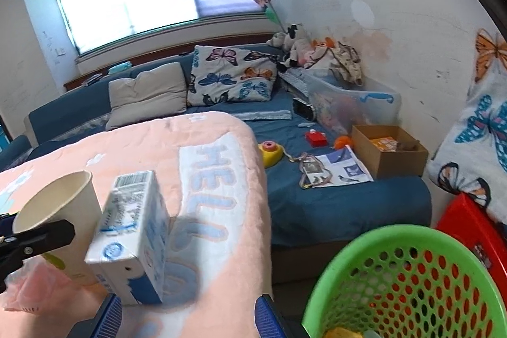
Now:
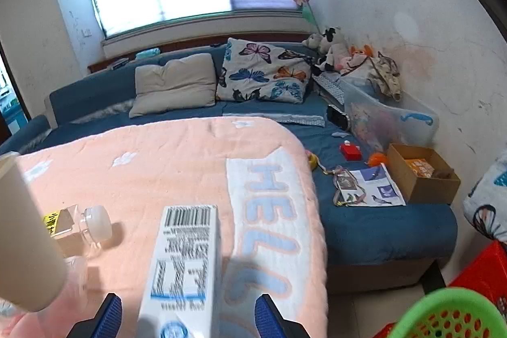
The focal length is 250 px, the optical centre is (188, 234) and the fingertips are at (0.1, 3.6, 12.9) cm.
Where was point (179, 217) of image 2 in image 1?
[125, 181]
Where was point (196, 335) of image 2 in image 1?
[129, 249]
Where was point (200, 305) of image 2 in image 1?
[133, 230]
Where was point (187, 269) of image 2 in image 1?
[126, 210]
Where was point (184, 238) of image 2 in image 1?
[126, 192]
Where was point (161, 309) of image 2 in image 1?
[106, 237]
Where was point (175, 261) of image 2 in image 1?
[118, 207]
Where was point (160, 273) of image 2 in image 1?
[108, 216]
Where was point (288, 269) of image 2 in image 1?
[225, 219]
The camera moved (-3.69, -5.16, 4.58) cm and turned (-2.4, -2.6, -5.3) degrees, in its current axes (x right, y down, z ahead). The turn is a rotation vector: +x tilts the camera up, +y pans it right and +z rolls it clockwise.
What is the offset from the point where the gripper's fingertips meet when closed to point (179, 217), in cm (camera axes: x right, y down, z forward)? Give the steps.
In image 1: (125, 181)
Lens distortion: small
Without the rotation = (125, 181) rotated by (2.4, 2.6, 5.3) degrees = (142, 165)
Parallax in y = 165 - 217 = -52 px
Pixels from centre = 165 - 234 = -69 px
Depth = (focal length × move down - pixels from centre × move ahead) / parallax = (250 × (-5.16) - (-69) × 4.58) / (-52) = (-1290 - (-316.02)) / (-52) = -973.98 / (-52) = 18.7 cm
Right of the camera = (x - centre x) × depth / focal length = (179 - 188) × 18.7 / 250 = -0.7 cm
Down from the camera = (y - centre y) × depth / focal length = (217 - 234) × 18.7 / 250 = -1.3 cm
From the fingertips = (right, down, depth) - fingertips = (-0.7, -1.3, 18.7) - (0.1, 3.6, 12.9) = (-0.8, -4.9, 5.8) cm
Would the fingertips close on that exact spot? no
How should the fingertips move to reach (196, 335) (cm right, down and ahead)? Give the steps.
In image 1: (129, 249)
Lens distortion: small
Without the rotation = (129, 249) rotated by (2.4, 2.6, 5.3) degrees = (140, 233)
Parallax in y = 233 - 335 = -102 px
Pixels from centre = 233 - 234 = -1 px
Depth = (focal length × move down - pixels from centre × move ahead) / parallax = (250 × (-5.16) - (-1) × 4.58) / (-102) = (-1290 - (-4.58)) / (-102) = -1285.42 / (-102) = 12.6 cm
Right of the camera ≈ 0.4 cm
Down from the camera ≈ 5.4 cm
From the fingertips = (right, down, depth) - fingertips = (0.4, 5.4, 12.6) - (0.1, 3.6, 12.9) = (0.3, 1.8, -0.3) cm
Would the fingertips close on that exact spot? maybe
